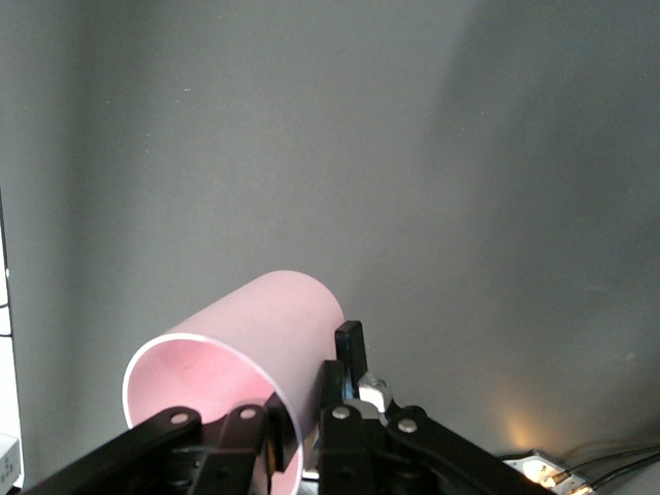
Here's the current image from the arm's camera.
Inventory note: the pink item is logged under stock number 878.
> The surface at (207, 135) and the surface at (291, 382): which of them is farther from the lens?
The surface at (207, 135)
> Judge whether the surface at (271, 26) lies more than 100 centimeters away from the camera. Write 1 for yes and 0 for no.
0
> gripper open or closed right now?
Mostly closed, on the wall
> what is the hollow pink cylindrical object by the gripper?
It's a cup.
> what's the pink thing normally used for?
It's normally used for holding drinks.
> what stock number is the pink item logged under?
The pink item is logged under stock number 878.
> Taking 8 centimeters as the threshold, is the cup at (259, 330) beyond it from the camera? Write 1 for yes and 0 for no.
1
